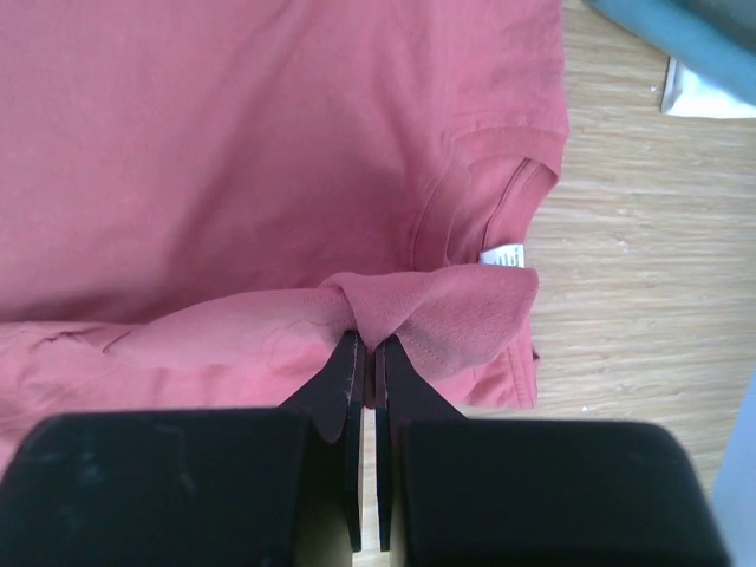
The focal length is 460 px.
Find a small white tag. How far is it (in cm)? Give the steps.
Pixel: (510, 254)
Edges: (481, 256), (523, 256)
Size in the image = 523 - 481 = 42 px
True size ≈ 2.8 cm
Depth = focal length * true size / size in the image = 460 * 2.8 / 42 = 30.7 cm
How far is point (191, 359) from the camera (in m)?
0.24
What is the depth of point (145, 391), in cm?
27.4
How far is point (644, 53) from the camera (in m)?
0.30
